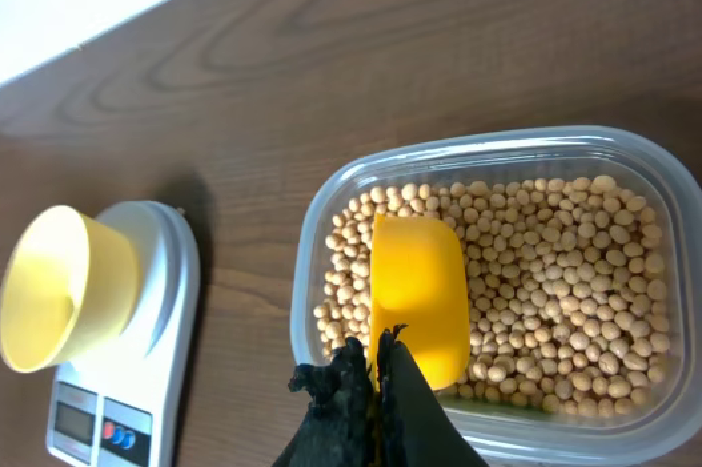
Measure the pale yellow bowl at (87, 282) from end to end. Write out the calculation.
True size ≈ 11.4 cm
Edge pixels: (28, 371), (101, 224)
Apparent size = √((101 - 28)² + (371 - 224)²) = 164 px
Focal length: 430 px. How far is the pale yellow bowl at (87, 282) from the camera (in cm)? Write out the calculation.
Depth = focal length × true size / apparent size = 430 × 11.4 / 164 = 29.9 cm
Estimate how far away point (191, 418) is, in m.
0.32
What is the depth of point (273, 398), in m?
0.28
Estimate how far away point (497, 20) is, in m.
0.27
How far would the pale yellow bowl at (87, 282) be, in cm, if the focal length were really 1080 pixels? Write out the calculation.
Depth = focal length × true size / apparent size = 1080 × 11.4 / 164 = 75.1 cm
